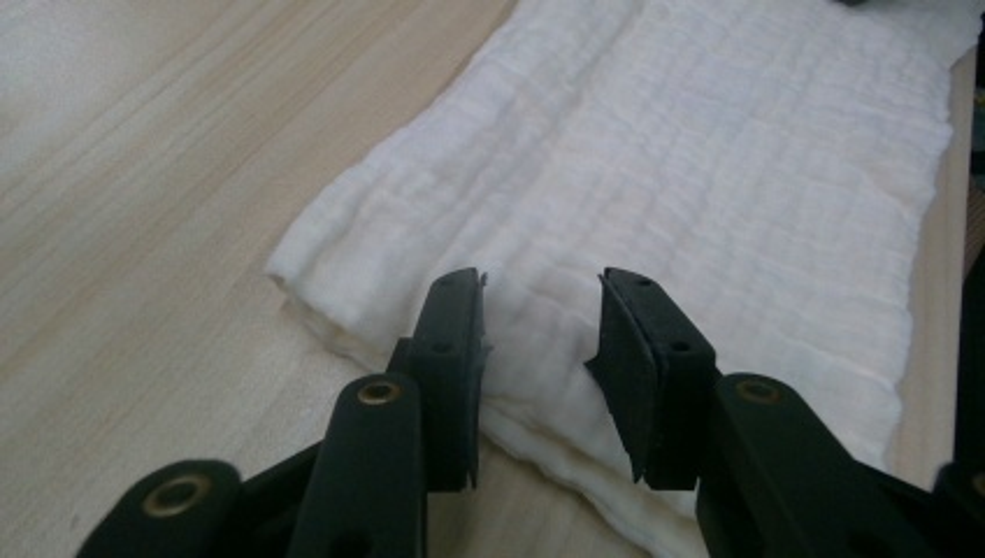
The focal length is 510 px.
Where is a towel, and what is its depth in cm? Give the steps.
Location: (695, 142)
Edges: (338, 178), (906, 295)
Apparent size = sqrt((906 - 338)**2 + (295 - 178)**2) = 580 px
Actual size ~ 16.4 cm
Depth = focal length * actual size / apparent size = 510 * 16.4 / 580 = 14.4 cm
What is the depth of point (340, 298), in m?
0.111
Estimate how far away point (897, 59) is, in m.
0.195
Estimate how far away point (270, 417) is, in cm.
10.5
